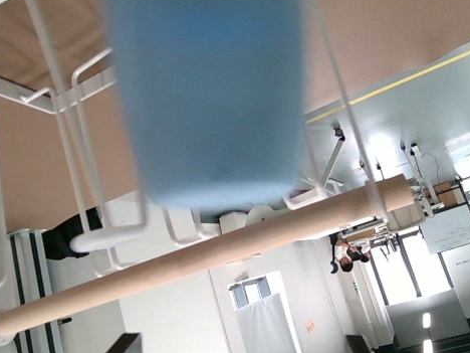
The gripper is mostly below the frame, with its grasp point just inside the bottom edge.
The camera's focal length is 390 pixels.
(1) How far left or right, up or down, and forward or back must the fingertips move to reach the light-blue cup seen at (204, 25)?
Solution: 11 mm to the left, 121 mm up and 29 mm back
